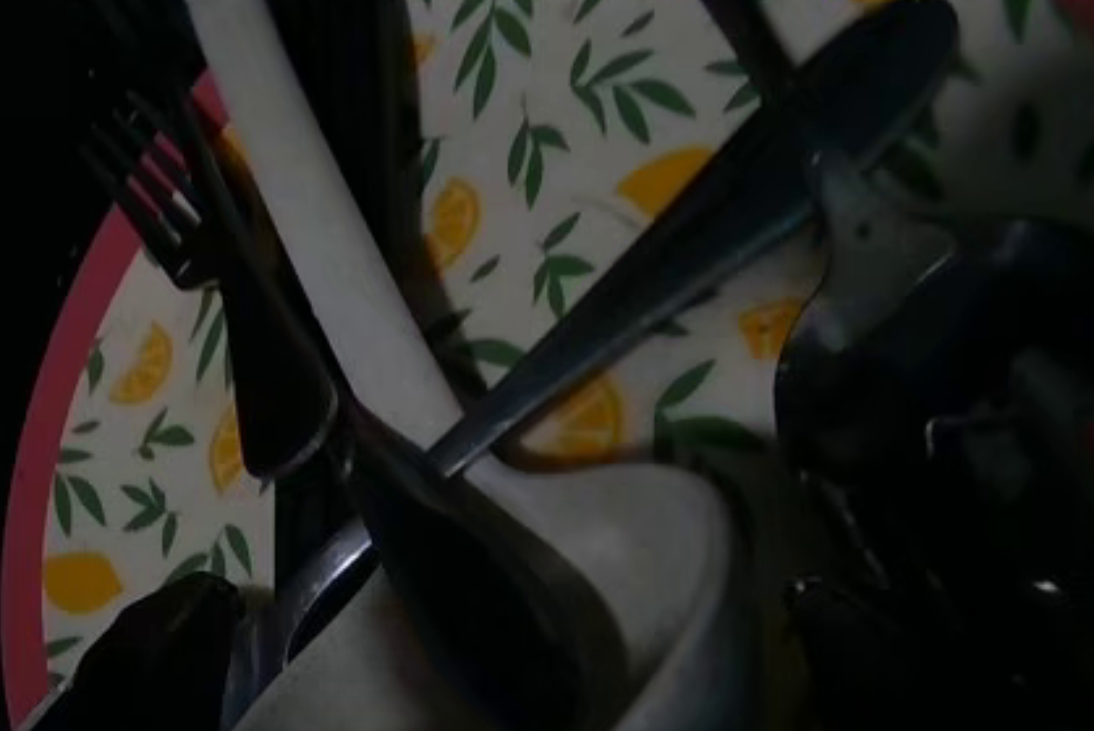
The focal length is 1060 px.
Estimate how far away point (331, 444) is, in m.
0.157
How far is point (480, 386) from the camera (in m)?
0.168
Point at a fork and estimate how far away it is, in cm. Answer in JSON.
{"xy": [283, 386], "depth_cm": 16.6}
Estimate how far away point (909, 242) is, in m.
0.122
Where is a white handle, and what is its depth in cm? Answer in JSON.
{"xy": [354, 294], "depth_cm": 16.9}
